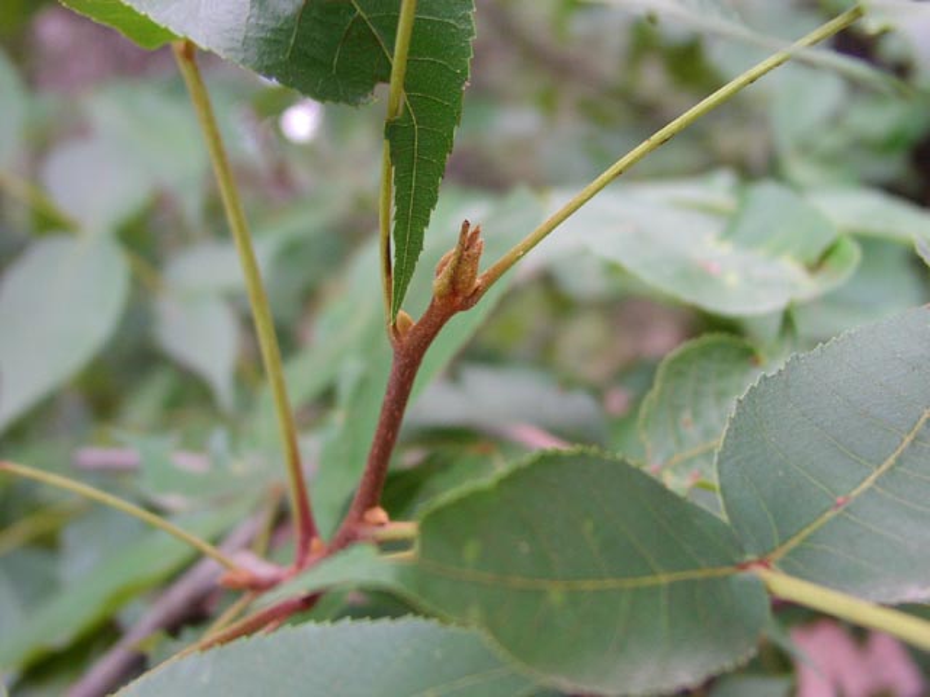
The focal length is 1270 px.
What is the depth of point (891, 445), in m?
0.196
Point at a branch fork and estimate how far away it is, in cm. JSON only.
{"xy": [406, 369], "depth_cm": 21.1}
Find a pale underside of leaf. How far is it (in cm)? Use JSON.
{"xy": [693, 407], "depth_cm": 26.0}
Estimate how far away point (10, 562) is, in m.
0.383
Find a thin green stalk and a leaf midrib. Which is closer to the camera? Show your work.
Thin green stalk: at (256, 298), depth: about 24.9 cm
Leaf midrib: at (576, 581), depth: about 18.8 cm
Compare the depths: 18.8 < 24.9
Closer to the camera: leaf midrib
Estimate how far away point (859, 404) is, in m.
0.198
